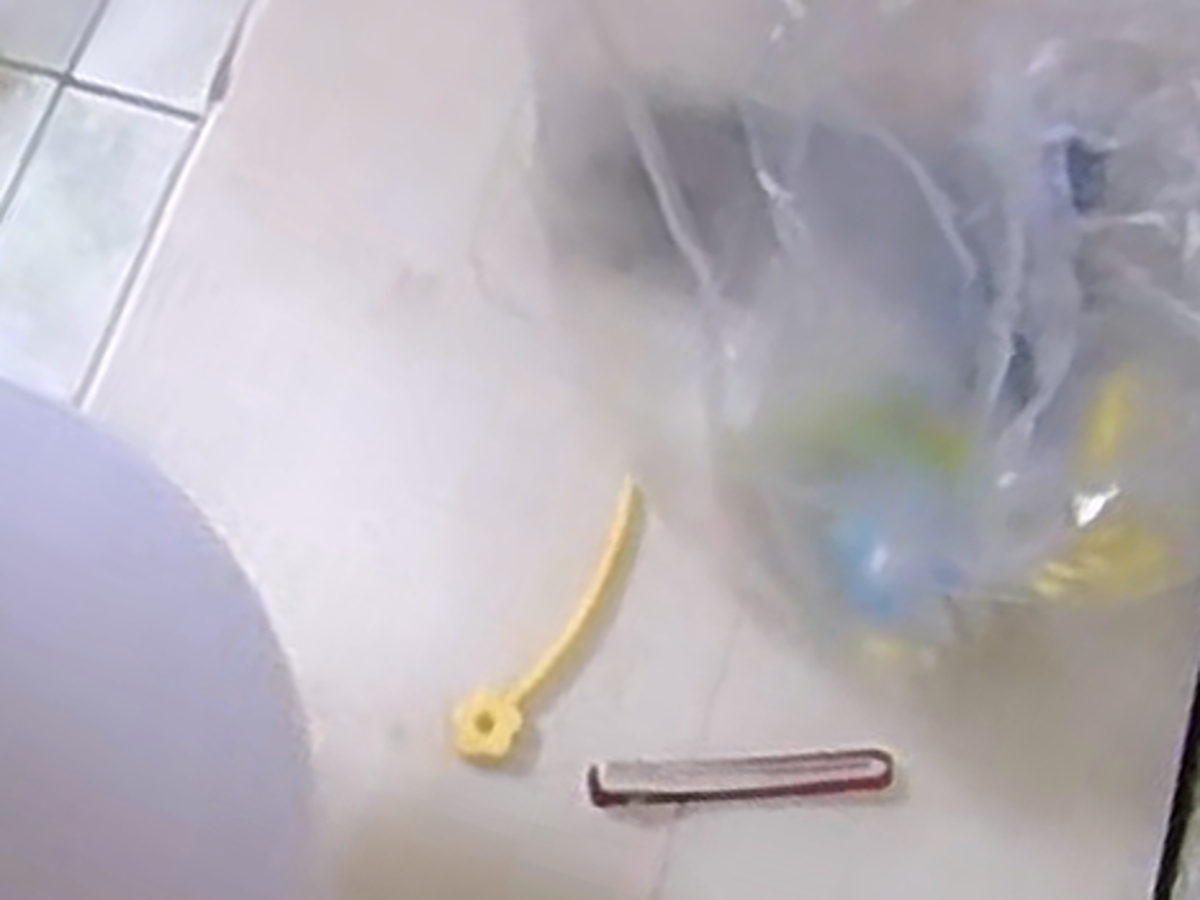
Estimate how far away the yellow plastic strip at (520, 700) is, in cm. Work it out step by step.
Edge pixels: (643, 502), (452, 754)
Real size: about 8.5 cm
Size in pixels = sqrt((643 - 452)^2 + (754 - 502)^2) = 316 px
Focal length: about 1960 px
Depth = focal length * real size / size in pixels = 1960 * 8.5 / 316 = 52.7 cm
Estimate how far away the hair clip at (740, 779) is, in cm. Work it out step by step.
Edge pixels: (585, 791), (897, 771)
Real size: about 8.4 cm
Size in pixels = sqrt((897 - 585)^2 + (791 - 771)^2) = 313 px
Depth = focal length * real size / size in pixels = 1960 * 8.4 / 313 = 52.6 cm
